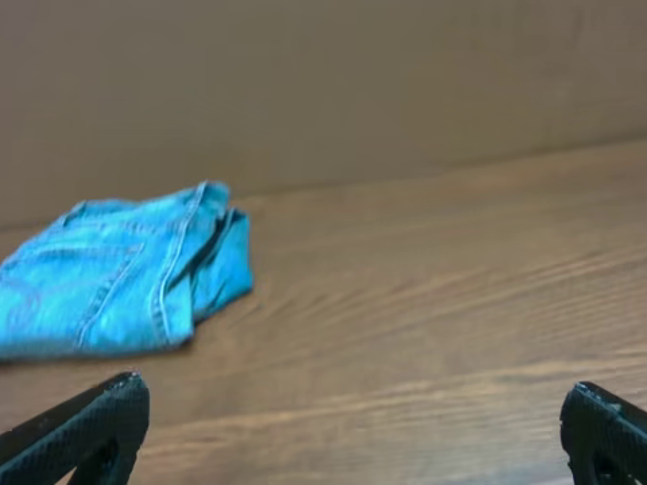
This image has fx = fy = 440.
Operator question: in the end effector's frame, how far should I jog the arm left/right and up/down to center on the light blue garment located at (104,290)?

222 mm to the left; 132 mm down

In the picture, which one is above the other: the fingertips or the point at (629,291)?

The point at (629,291)

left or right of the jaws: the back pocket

Left

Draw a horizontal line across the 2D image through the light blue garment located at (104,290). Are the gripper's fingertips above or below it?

Below

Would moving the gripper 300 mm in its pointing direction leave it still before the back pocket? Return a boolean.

False

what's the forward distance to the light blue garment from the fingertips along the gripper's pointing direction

252 mm

